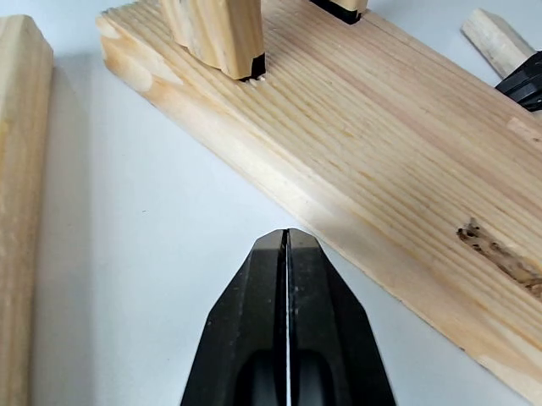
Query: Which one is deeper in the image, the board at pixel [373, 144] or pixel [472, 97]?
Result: pixel [472, 97]
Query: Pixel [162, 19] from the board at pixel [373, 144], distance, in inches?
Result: 5.2
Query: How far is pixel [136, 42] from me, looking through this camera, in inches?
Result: 5.2
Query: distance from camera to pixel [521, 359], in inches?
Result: 3.7
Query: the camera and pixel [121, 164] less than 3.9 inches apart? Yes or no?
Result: no
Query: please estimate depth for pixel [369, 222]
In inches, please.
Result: 4.1
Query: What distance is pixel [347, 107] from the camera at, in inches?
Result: 5.1
